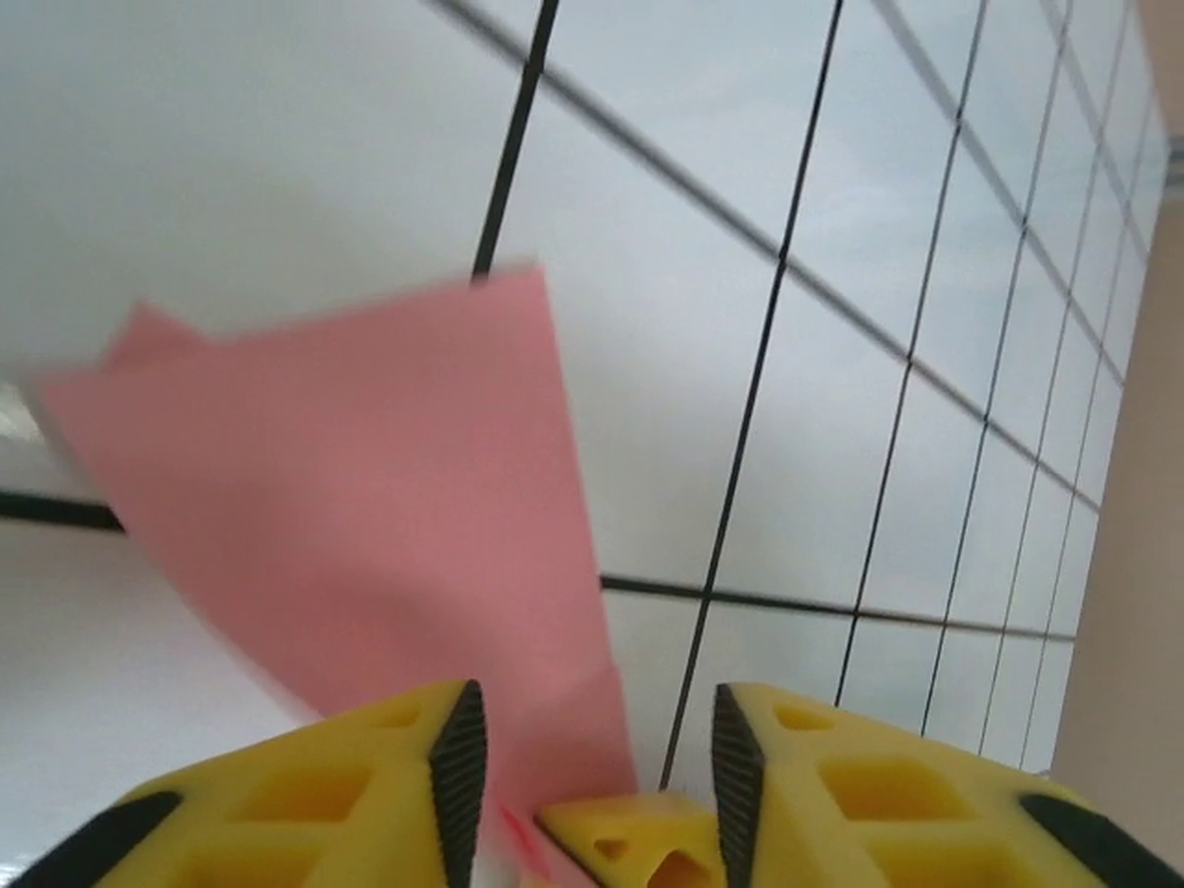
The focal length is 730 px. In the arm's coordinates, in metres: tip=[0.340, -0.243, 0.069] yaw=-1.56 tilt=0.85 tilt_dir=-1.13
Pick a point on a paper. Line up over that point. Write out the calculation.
Paper: at (370, 500)
Where the gripper would land: (369, 604)
Gap right in the image ~ 0.001 m
Gap up in the image ~ 0.020 m
Image right, in the arm's axes = (cos(yaw), sin(yaw)) = (cos(-1.56), sin(-1.56)) = (0.011, -1.000)
Image up, in the arm's axes = (-sin(yaw), cos(yaw)) = (1.000, 0.011)
Move = gap right * image right + gap up * image up = 0.001 * (0.011, -1.000) + 0.020 * (1.000, 0.011) = (0.020, -0.001) m
New position = tip + move = (0.340, -0.243) + (0.020, -0.001) = (0.360, -0.244) m
Distance to move = sqrt(0.020**2 + (-0.001)**2) = 0.02002 m
Lined up before moving (within 0.02 m)? 0.02002 >= 0.02, so no
